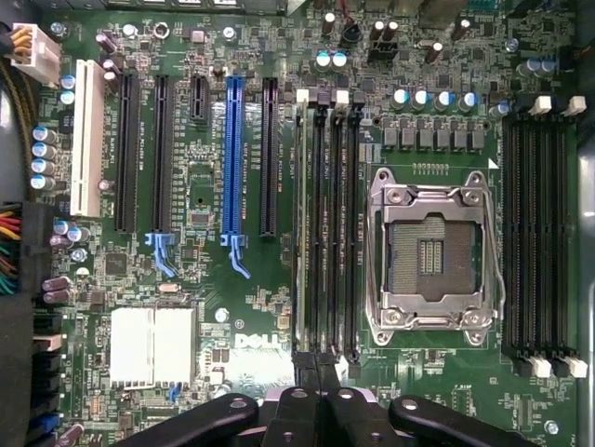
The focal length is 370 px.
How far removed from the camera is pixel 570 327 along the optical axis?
21.5 cm

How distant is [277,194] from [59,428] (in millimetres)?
183

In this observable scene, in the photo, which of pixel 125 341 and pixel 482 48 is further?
pixel 482 48

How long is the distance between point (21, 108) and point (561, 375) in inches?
13.17

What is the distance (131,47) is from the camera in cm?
21.5

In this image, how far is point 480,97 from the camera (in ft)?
0.722

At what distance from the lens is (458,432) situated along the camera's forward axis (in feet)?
0.268

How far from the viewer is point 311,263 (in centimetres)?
21.2

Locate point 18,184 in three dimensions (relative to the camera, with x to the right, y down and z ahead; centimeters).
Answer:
(-15.7, -2.4, 20.4)

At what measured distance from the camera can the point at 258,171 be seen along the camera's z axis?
215mm

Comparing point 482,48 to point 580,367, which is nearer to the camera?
point 580,367

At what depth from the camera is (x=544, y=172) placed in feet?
0.708

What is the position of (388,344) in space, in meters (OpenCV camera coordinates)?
(0.053, 0.068, 0.213)

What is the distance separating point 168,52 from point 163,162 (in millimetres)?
68

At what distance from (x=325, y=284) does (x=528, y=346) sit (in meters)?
0.124

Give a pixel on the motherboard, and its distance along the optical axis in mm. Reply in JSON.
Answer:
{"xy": [200, 200], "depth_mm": 213}

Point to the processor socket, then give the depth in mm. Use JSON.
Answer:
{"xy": [434, 256], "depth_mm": 214}

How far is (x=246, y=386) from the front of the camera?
21.0 cm
